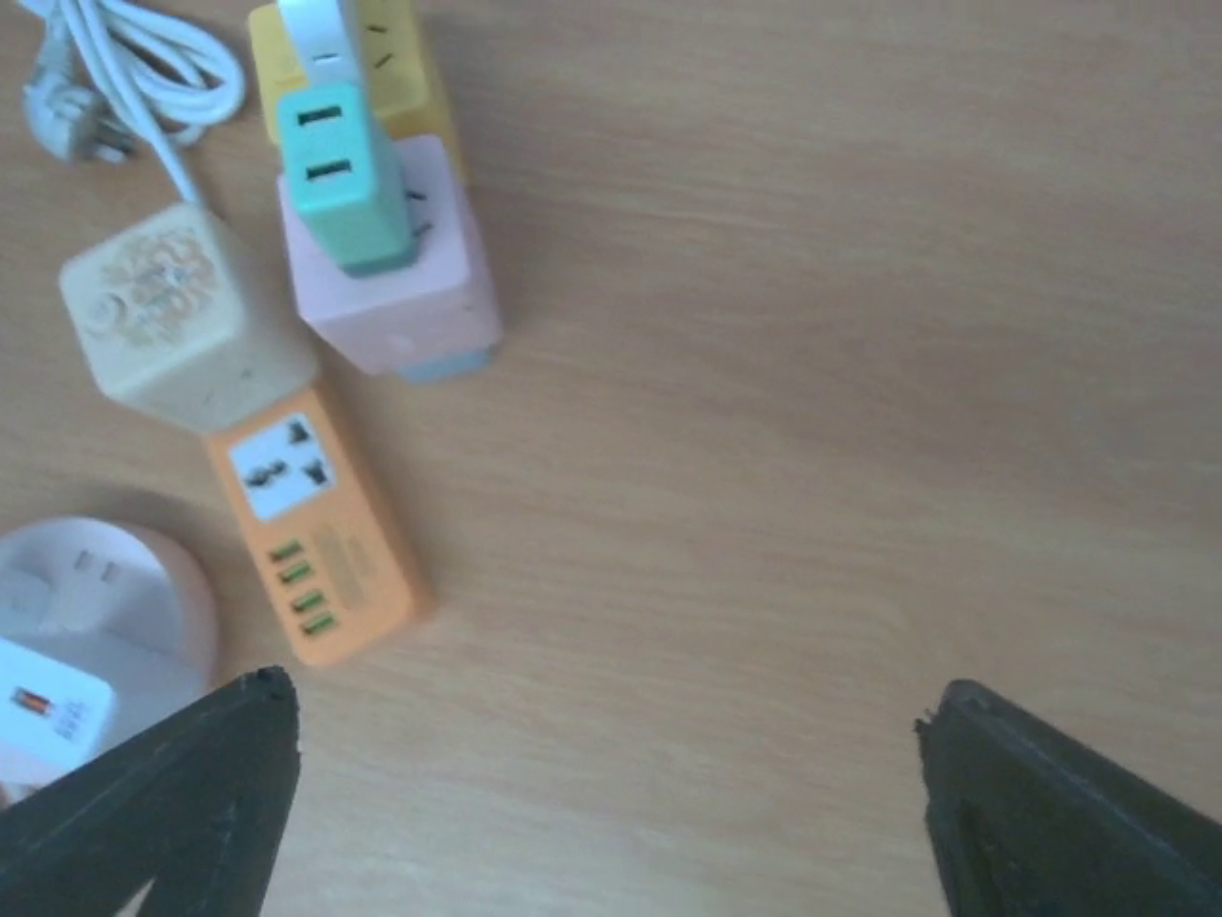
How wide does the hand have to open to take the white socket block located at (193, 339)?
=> 2.8 inches
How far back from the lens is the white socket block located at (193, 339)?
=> 9.5 inches
